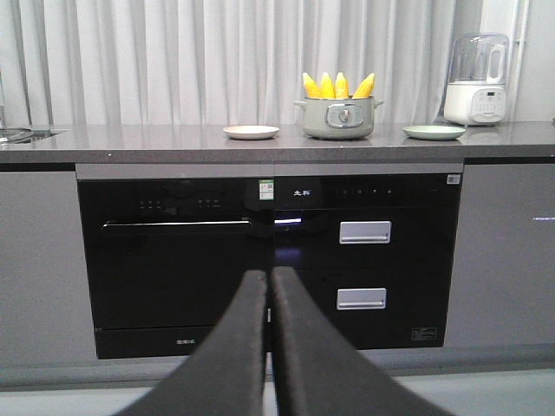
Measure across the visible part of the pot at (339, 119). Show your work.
Physical span ≈ 12.4 cm
Edge pixels: (338, 99), (340, 139)
Apparent span = √((340 − 338)² + (139 − 99)²) = 40 px
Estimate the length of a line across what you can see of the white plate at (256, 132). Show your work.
Physical span ≈ 17.3 cm
Edge pixels: (225, 132), (277, 132)
Apparent span = 277 − 225 = 52 px
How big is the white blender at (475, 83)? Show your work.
Physical span ≈ 36.3 cm
Edge pixels: (474, 124), (477, 34)
Apparent span = √((477 − 474)² + (124 − 34)²) = 90 px
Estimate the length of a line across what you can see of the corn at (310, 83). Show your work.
Physical span ≈ 8.6 cm
Edge pixels: (307, 73), (315, 97)
Apparent span = √((315 − 307)² + (97 − 73)²) = 25 px
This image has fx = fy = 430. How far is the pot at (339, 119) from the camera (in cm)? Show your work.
Depth = focal length × physical span / apparent span = 430 × 12.4 / 40 = 133.3 cm
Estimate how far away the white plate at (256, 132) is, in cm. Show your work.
Depth = focal length × physical span / apparent span = 430 × 17.3 / 52 = 143.1 cm
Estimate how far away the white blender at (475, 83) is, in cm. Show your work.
Depth = focal length × physical span / apparent span = 430 × 36.3 / 90 = 173.4 cm
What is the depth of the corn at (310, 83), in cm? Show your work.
Depth = focal length × physical span / apparent span = 430 × 8.6 / 25 = 147.9 cm
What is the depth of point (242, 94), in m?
1.82
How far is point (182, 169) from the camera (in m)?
1.28
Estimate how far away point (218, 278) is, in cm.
137.8
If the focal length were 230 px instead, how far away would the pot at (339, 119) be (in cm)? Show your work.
Depth = focal length × physical span / apparent span = 230 × 12.4 / 40 = 71.3 cm
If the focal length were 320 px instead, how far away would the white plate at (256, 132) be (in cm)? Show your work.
Depth = focal length × physical span / apparent span = 320 × 17.3 / 52 = 106.5 cm
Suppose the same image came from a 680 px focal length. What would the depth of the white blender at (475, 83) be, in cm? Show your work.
Depth = focal length × physical span / apparent span = 680 × 36.3 / 90 = 274.3 cm
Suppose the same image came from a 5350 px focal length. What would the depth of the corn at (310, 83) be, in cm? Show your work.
Depth = focal length × physical span / apparent span = 5350 × 8.6 / 25 = 1840.4 cm
